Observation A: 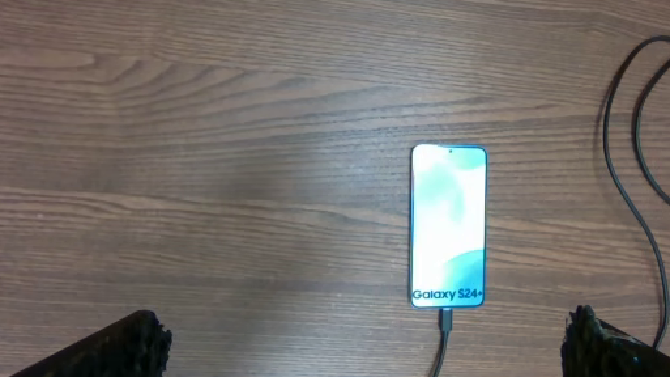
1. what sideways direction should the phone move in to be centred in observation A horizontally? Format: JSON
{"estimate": "left"}
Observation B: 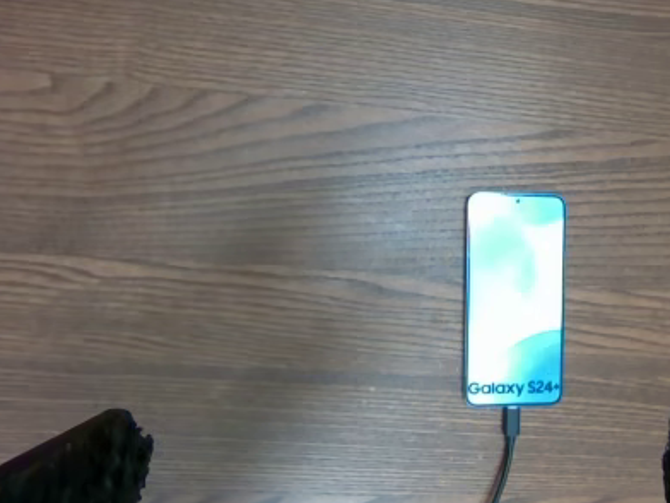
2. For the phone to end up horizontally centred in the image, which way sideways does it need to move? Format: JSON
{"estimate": "left"}
